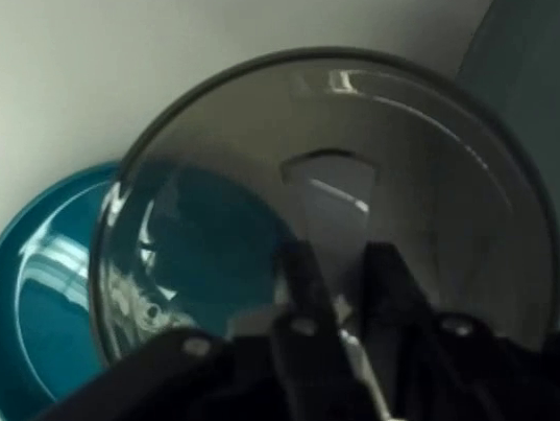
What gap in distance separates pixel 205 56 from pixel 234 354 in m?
0.151

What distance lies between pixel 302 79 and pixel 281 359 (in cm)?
8.2

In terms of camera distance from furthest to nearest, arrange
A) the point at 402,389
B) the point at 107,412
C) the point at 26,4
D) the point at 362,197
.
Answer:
the point at 26,4 > the point at 362,197 > the point at 402,389 > the point at 107,412

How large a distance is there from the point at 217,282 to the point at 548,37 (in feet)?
0.479

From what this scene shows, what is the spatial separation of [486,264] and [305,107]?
5.8 cm

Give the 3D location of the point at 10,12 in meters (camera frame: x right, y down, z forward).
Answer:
(-0.090, -0.066, 0.246)

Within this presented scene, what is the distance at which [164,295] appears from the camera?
182mm

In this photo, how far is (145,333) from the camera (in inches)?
7.17

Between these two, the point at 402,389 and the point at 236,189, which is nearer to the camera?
the point at 402,389

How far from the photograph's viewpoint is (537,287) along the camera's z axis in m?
0.196

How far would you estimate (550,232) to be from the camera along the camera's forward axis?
0.196 metres

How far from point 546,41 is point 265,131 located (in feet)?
0.408

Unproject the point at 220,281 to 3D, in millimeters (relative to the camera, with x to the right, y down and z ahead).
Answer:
(-14, 17, 183)

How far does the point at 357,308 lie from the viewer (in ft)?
0.548

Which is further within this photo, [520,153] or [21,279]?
[21,279]

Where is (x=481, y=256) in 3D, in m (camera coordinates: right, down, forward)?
(0.048, 0.011, 0.191)

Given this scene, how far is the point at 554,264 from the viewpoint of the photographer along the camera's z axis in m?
0.197

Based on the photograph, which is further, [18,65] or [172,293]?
[18,65]

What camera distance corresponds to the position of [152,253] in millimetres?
182

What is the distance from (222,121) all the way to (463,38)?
120mm

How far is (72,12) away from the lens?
0.248 meters

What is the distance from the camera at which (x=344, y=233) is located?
17.0 centimetres

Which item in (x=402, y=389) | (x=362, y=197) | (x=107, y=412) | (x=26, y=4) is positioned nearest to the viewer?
(x=107, y=412)
